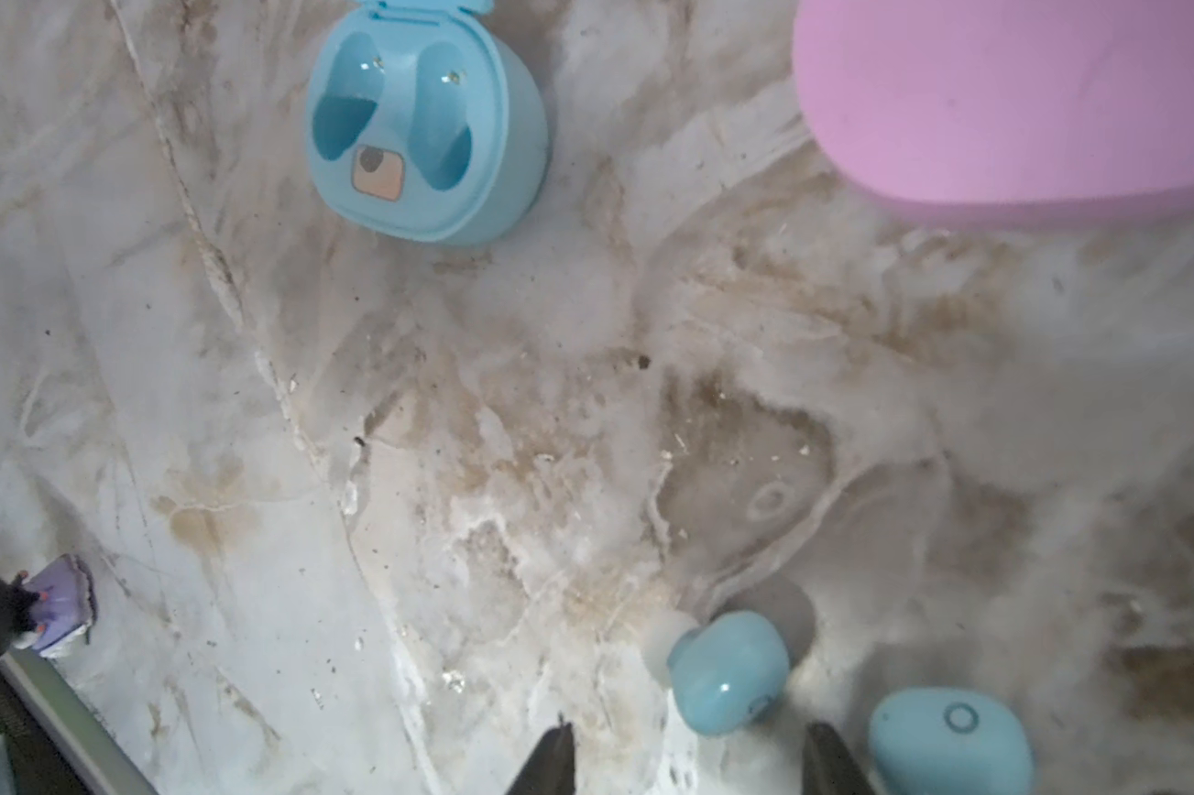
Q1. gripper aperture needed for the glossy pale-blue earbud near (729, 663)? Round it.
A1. 2 centimetres

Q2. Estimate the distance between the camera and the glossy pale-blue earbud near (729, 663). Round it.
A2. 10 centimetres

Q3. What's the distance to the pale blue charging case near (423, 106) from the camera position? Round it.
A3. 12 centimetres

